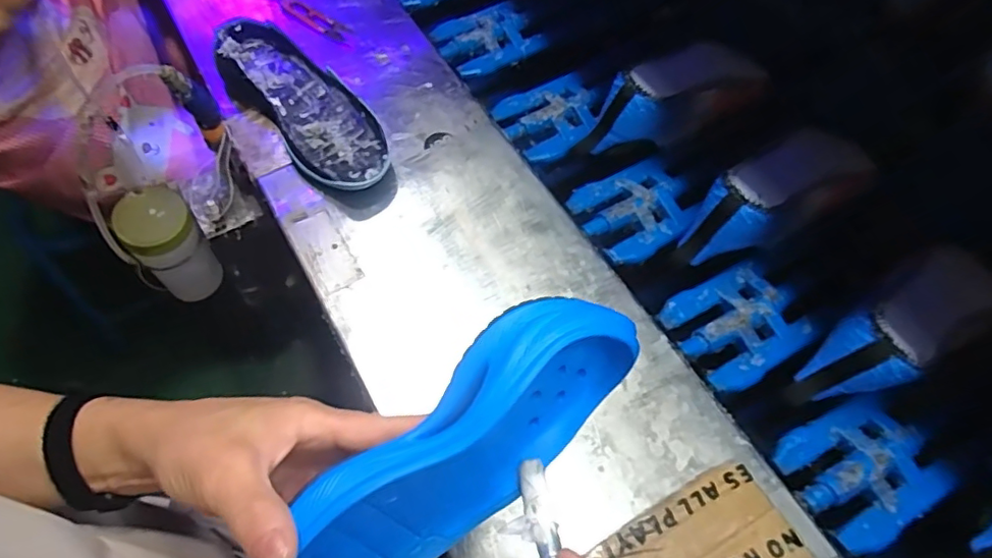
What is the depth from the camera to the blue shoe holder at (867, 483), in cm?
46.1
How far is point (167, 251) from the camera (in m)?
0.619
